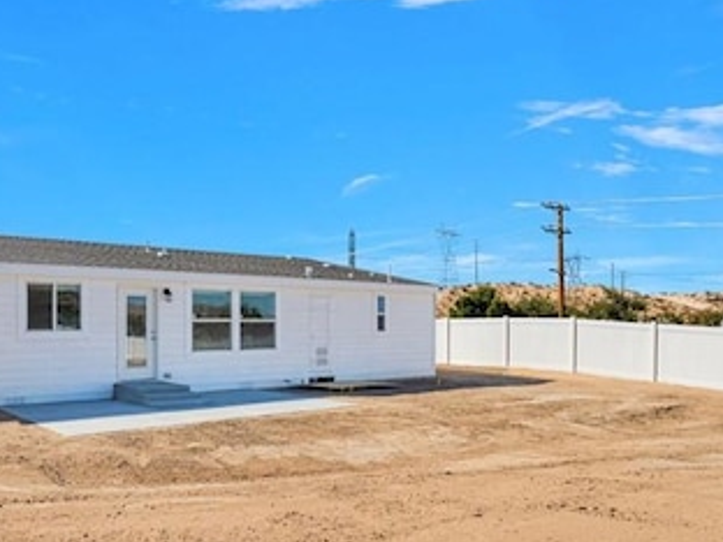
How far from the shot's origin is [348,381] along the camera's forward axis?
66.8 feet

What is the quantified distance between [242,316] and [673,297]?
64.0m

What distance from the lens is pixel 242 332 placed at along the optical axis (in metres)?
18.2

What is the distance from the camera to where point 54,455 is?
974cm

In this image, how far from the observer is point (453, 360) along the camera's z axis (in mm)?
31996

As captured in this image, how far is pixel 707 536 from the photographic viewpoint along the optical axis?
6.93 meters

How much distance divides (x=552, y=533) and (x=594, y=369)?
69.2 feet

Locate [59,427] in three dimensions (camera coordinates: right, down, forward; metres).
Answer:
(-4.71, 2.44, 11.89)

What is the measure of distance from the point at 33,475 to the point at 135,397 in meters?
6.62

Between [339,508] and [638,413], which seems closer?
[339,508]

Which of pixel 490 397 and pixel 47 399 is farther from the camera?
pixel 490 397

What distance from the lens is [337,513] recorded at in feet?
23.7

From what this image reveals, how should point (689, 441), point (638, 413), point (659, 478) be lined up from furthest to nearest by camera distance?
point (638, 413) → point (689, 441) → point (659, 478)

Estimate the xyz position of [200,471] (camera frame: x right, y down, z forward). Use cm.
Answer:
(-192, 239, 927)

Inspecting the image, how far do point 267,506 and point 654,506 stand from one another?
369 cm

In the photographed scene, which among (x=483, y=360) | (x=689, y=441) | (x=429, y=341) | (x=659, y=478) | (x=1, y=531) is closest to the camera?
(x=1, y=531)

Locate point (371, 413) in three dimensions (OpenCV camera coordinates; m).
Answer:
(0.15, 2.61, 14.69)

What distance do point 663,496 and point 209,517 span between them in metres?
4.66

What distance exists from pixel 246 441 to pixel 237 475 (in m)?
2.27

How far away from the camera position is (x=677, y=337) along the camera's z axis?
80.2 feet

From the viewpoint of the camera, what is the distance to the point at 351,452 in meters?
10.9

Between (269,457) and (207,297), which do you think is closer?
(269,457)

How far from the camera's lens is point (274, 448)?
1095 centimetres
